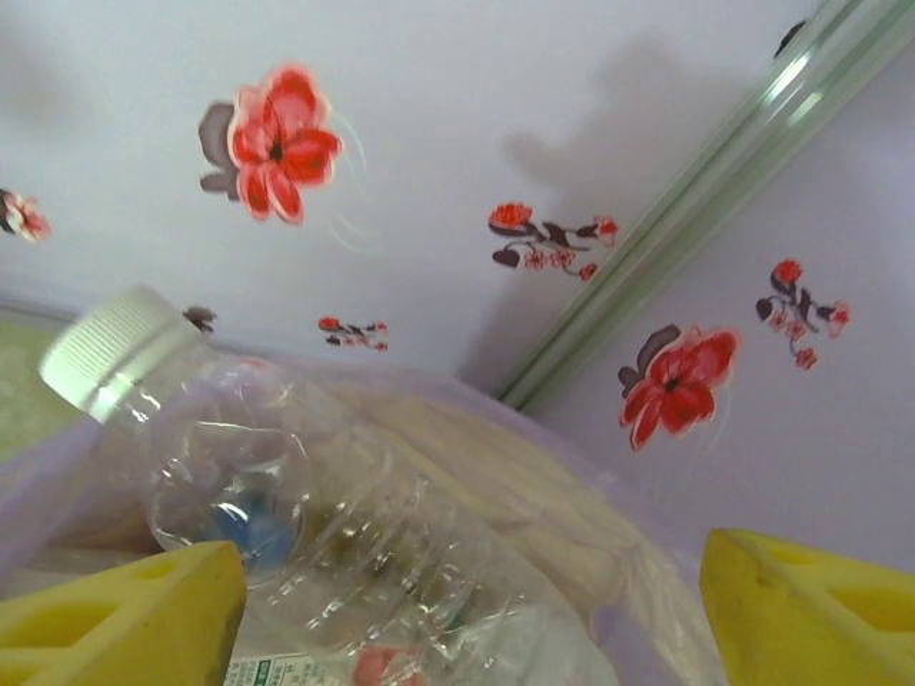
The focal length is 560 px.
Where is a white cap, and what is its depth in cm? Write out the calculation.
Location: (106, 353)
Opposite edges: (88, 315), (141, 379)
Apparent span = √((141 − 88)² + (379 − 315)²) = 83 px
Physical span ≈ 1.9 cm
Distance = focal length × physical span ÷ apparent span = 560 × 1.9 ÷ 83 = 12.8 cm
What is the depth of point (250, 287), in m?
0.466
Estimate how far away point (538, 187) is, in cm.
40.4
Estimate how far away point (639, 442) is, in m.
0.423
